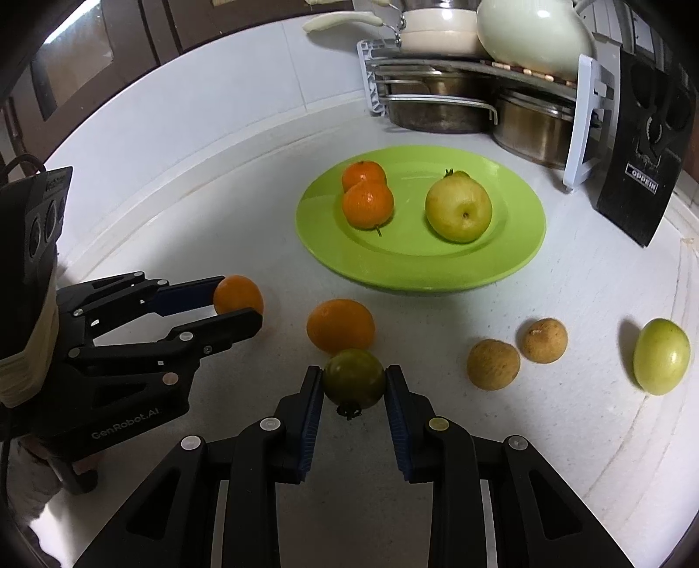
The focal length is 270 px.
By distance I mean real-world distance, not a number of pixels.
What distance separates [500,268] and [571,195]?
0.663ft

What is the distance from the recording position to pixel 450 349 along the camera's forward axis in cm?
14.9

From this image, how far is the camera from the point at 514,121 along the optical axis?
249 mm

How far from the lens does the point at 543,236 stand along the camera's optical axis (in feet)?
0.532

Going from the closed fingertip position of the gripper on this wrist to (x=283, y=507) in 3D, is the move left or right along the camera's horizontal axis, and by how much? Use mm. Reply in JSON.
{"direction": "left", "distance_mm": 38}

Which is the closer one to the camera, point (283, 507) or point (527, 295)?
point (283, 507)

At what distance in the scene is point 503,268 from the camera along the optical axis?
0.505ft

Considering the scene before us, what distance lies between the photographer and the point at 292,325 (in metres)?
0.179

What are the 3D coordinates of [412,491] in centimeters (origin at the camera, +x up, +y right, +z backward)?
(-9.4, 2.9, -10.6)

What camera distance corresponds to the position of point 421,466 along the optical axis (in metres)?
0.064

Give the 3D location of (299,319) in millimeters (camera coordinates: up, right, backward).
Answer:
(-13, -36, -182)

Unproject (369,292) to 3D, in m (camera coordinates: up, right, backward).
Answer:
(0.005, 0.011, -0.185)

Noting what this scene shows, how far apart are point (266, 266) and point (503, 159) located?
32.2cm

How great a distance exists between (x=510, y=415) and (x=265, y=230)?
258 mm

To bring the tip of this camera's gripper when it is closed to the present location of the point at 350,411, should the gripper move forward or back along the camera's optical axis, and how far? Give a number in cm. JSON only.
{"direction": "back", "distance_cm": 2.5}

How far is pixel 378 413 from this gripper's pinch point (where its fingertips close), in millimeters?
28

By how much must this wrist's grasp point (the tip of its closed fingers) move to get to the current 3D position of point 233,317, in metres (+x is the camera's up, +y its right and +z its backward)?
(0.027, -0.064, -0.003)

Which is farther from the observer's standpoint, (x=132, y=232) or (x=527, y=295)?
(x=132, y=232)

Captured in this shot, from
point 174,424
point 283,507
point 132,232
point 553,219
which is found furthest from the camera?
point 132,232

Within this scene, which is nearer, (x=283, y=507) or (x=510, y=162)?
(x=283, y=507)

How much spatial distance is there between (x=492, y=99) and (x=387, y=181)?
23.8 centimetres

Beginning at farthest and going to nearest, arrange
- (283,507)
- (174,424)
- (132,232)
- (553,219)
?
(132,232) > (553,219) > (174,424) > (283,507)

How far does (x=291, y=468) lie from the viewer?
6.3 cm

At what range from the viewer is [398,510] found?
0.101 meters

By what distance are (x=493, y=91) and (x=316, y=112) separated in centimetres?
30.9

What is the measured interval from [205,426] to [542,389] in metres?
0.208

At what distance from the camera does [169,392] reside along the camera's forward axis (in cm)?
7.7
